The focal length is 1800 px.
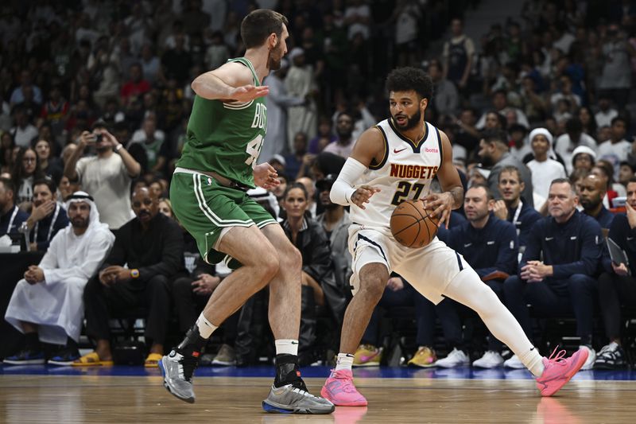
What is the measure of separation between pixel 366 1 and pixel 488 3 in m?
3.41

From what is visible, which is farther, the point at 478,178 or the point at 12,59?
the point at 12,59

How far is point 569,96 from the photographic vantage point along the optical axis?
2634 cm

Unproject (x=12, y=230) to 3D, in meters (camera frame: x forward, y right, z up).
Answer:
(19.68, -3.35, -0.20)

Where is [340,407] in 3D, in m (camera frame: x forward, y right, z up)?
(10.17, 0.13, -1.11)

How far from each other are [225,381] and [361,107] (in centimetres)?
1571

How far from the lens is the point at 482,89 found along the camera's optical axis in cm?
3058

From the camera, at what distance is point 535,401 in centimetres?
1060

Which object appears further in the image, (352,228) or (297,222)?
(297,222)

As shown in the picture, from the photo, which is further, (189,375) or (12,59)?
(12,59)

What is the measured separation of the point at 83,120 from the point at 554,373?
21.3 meters

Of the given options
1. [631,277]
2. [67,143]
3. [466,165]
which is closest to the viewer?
[631,277]

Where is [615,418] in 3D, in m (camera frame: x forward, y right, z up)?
(8.90, 1.47, -1.02)

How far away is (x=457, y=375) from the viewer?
14.7m

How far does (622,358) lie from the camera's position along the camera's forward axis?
15.4 meters

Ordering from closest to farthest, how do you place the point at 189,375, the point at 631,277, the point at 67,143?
the point at 189,375, the point at 631,277, the point at 67,143

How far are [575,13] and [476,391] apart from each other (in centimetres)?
1982

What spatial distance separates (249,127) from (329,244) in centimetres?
774

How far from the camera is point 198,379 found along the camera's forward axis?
14.2 meters

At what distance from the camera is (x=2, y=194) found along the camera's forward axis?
19822 millimetres

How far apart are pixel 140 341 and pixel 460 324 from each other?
336cm

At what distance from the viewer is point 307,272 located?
57.0ft

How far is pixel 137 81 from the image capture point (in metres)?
33.5
